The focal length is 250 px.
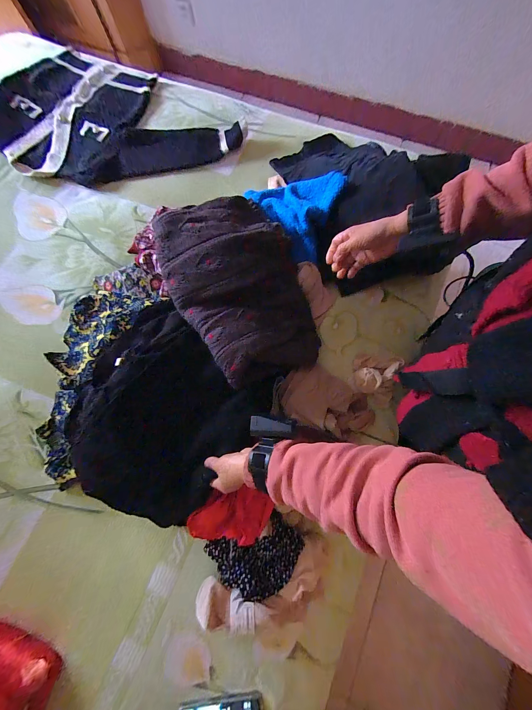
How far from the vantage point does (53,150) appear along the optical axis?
2.609 ft

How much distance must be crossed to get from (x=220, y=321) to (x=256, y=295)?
107mm

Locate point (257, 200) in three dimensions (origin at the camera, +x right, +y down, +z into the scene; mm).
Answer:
(-20, -397, 639)

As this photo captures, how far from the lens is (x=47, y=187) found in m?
0.79

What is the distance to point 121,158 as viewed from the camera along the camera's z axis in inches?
30.41

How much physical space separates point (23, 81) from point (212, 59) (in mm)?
933

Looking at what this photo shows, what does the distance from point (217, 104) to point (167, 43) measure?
3.436ft

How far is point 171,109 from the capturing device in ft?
2.63

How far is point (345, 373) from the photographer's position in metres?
0.61

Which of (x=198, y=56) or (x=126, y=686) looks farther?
(x=198, y=56)

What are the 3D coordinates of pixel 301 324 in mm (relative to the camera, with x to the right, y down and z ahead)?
(86, -73, 600)

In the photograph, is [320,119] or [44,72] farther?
[320,119]

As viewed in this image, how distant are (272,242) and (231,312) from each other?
18.7 centimetres

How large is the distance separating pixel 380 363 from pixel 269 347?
0.972 ft

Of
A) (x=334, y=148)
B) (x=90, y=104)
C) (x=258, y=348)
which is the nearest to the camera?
(x=258, y=348)

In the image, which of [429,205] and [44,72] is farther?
[44,72]

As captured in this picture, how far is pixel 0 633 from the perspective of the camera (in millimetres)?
534

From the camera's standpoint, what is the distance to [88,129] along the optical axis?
78.3cm

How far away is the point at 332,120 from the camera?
1.38 metres

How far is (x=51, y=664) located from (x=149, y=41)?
2449 millimetres

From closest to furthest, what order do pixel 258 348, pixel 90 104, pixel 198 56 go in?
pixel 258 348
pixel 90 104
pixel 198 56

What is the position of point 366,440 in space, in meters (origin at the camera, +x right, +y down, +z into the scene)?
(0.243, 0.205, 0.611)

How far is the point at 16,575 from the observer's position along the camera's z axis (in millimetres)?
554
